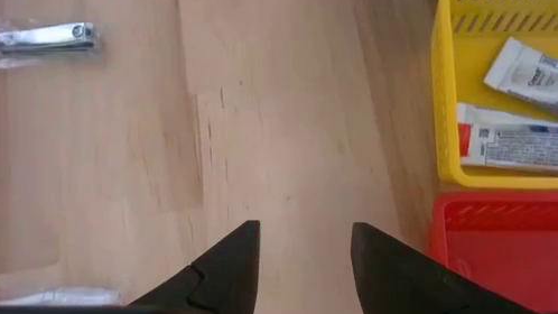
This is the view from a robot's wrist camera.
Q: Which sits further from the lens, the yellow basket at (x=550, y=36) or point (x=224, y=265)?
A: The yellow basket at (x=550, y=36) lies farther out.
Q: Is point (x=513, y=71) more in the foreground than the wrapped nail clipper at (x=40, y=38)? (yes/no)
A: Yes.
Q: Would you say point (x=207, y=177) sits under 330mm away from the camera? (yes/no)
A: Yes.
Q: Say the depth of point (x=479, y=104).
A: Maybe 213mm.
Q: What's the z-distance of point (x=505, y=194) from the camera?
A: About 150mm.
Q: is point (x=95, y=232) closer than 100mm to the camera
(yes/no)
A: No.
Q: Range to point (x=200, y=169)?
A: It's roughly 219mm from the lens.
